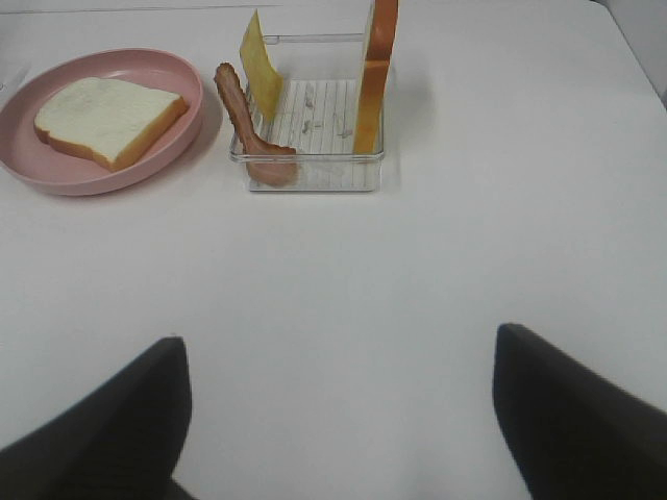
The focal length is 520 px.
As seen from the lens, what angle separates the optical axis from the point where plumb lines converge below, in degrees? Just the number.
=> 37
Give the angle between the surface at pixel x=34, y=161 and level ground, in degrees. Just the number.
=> 15
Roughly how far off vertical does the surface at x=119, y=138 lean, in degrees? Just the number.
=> 79
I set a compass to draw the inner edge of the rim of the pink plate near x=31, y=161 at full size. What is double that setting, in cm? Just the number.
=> 19.1
